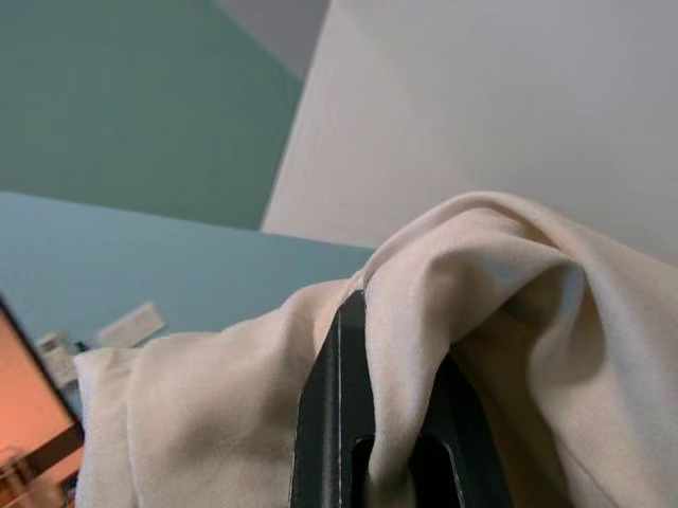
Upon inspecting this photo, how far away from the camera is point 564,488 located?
0.075 m

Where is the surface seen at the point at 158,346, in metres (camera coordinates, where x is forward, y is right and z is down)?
(0.115, -0.049, 0.026)

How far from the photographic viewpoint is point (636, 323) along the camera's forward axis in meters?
0.064

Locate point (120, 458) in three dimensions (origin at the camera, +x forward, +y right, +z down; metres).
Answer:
(0.090, -0.046, 0.044)

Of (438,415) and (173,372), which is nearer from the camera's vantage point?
(438,415)

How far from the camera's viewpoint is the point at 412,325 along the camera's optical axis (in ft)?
0.206

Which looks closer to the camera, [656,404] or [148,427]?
[656,404]

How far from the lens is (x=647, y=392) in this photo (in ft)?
0.203

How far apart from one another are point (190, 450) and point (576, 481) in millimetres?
71

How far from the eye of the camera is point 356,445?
0.062 metres

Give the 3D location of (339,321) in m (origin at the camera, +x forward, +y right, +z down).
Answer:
(0.080, 0.000, 0.013)

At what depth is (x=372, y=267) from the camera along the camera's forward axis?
0.291 ft

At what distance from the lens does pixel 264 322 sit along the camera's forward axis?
11.0 cm

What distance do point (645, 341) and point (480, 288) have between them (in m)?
0.024

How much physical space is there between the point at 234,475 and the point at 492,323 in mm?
57

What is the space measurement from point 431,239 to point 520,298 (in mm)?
21

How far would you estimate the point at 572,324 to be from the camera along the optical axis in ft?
0.244

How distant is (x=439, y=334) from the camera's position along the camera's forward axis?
6.4cm

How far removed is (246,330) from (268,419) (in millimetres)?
28

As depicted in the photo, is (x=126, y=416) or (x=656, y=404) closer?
(x=656, y=404)

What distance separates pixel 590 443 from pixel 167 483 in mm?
75
